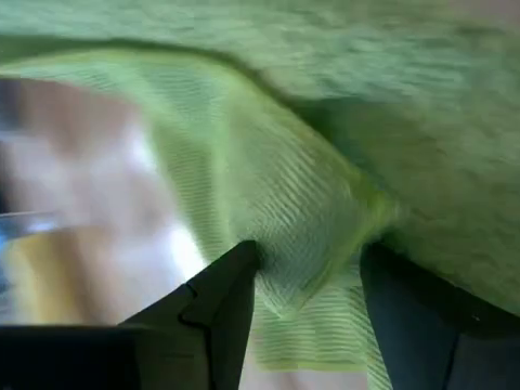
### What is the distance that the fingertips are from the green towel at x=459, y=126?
~5.6 centimetres.

